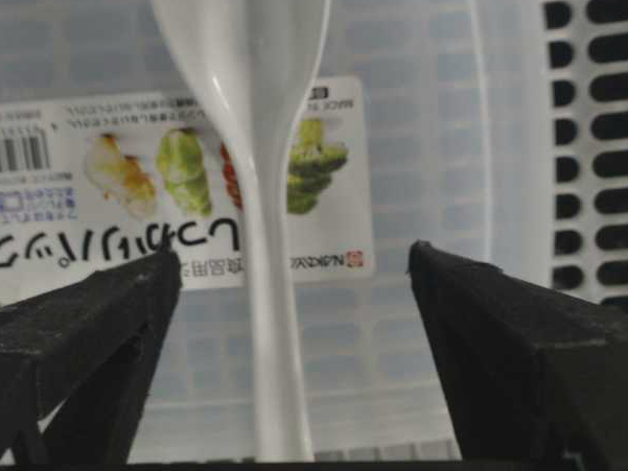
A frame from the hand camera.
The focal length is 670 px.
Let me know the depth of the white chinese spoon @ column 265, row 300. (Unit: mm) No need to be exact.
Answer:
175 millimeters
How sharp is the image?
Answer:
The image is somewhat soft and blurry, so the small print on the label is hard to read.
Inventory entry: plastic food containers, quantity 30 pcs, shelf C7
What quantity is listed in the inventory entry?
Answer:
30 pcs
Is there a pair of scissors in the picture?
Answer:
No, there are no scissors in view.
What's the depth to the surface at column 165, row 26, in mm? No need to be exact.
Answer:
155 millimeters
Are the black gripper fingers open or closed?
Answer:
Open, with a gap between them
